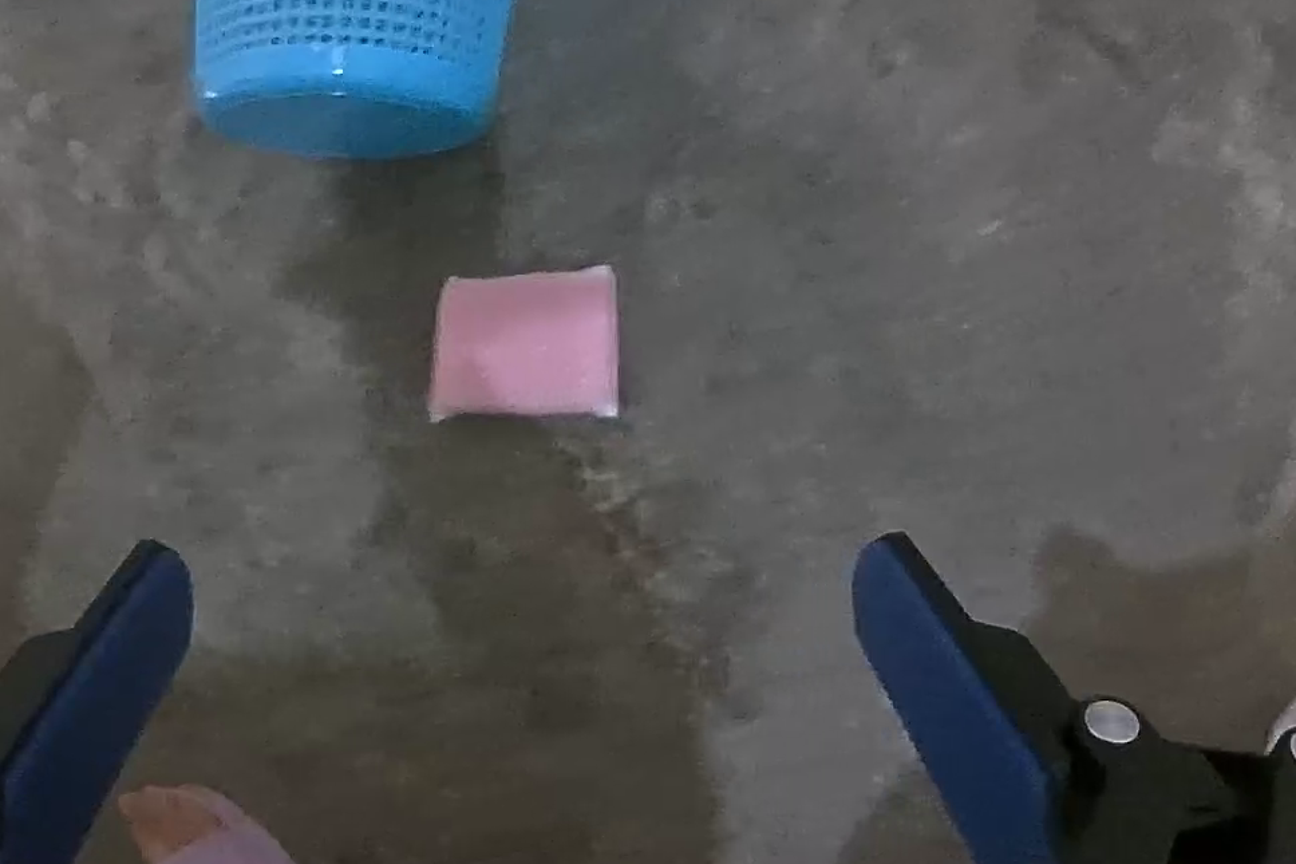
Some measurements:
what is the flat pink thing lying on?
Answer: the grey floor
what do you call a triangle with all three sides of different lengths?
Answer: it's called a scalene triangle.
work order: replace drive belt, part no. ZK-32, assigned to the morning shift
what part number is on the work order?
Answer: ZK-32
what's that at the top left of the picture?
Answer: it's a blue plastic basket with small holes in its sides.
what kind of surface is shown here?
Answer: a rough, patchy grey floor, like concrete
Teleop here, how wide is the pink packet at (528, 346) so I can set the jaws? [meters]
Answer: Around 0.107 meters.
